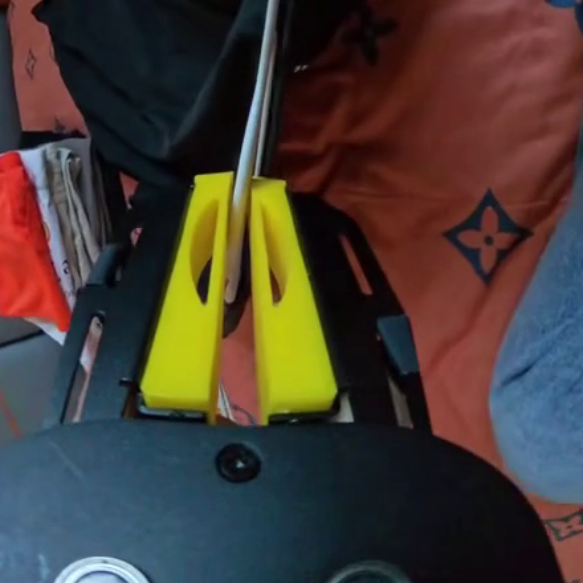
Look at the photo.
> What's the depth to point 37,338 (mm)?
Roughly 978 mm from the viewpoint.
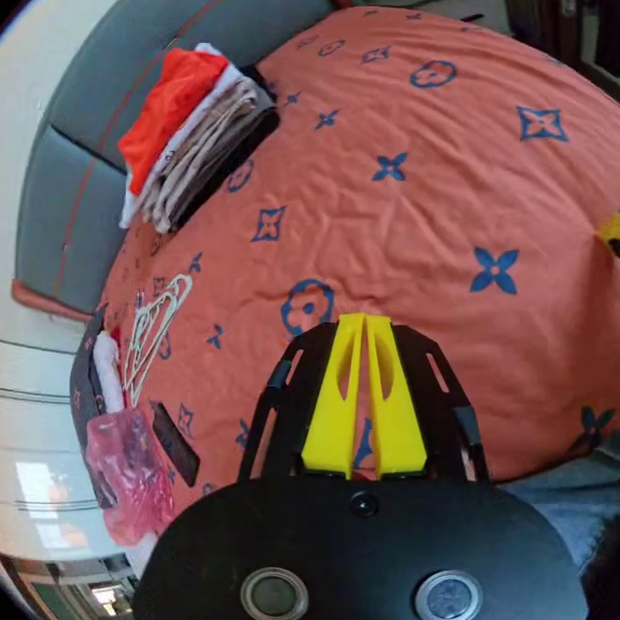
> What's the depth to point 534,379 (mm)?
Roughly 134 mm from the viewpoint.
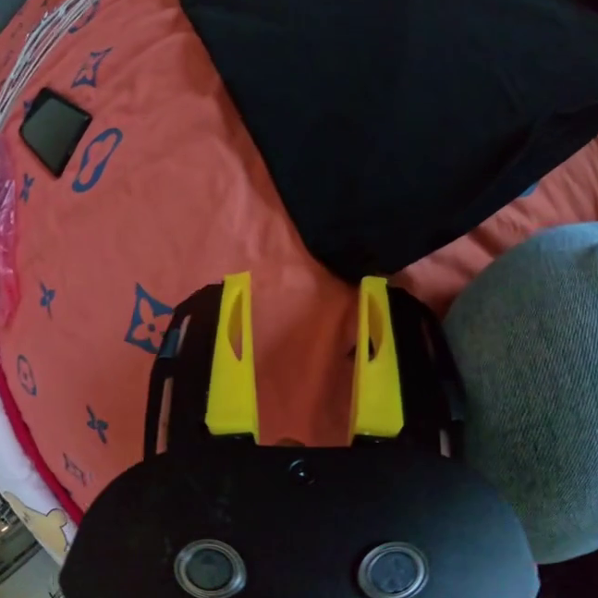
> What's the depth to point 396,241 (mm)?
Roughly 149 mm from the viewpoint.
